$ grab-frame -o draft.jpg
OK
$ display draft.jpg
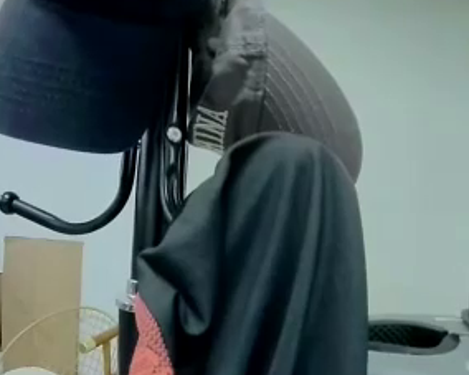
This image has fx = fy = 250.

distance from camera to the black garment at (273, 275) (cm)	11
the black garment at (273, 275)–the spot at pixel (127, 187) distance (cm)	13
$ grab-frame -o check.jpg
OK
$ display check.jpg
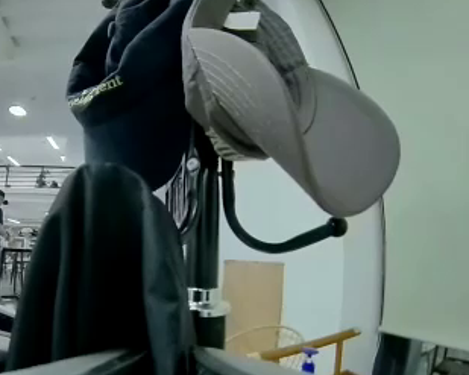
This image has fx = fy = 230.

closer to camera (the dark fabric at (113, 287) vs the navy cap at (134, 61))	dark fabric
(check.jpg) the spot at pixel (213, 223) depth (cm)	20
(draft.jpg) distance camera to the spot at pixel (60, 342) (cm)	77
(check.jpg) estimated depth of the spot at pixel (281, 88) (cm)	9
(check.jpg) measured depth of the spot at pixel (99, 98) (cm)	17
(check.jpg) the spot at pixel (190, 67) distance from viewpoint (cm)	16
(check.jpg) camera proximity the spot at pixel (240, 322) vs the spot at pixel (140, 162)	spot at pixel (140, 162)
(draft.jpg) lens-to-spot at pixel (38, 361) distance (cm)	74
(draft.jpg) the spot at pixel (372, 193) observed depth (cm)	92
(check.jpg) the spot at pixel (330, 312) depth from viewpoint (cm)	74
